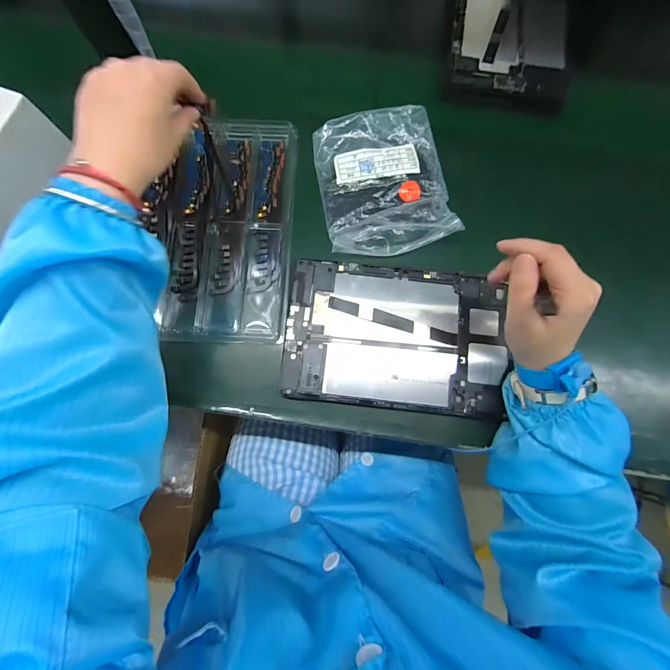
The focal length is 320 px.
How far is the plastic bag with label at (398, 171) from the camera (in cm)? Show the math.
Edge pixels: (361, 111), (402, 253)
Actual size: about 17.0 cm
Size in the image = sqrt((402 - 361)^2 + (253 - 111)^2) = 148 px
Distance from the camera = focal length * actual size / size in the image = 320 * 17.0 / 148 = 36.8 cm
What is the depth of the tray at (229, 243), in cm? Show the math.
Edge pixels: (220, 119), (220, 342)
Actual size: about 25.4 cm
Size in the image = 342 - 119 = 223 px
Distance from the camera = focal length * actual size / size in the image = 320 * 25.4 / 223 = 36.4 cm
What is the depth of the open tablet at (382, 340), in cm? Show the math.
Edge pixels: (284, 334), (509, 359)
Actual size: about 23.8 cm
Size in the image = sqrt((509 - 284)^2 + (359 - 334)^2) = 226 px
Distance from the camera = focal length * actual size / size in the image = 320 * 23.8 / 226 = 33.7 cm
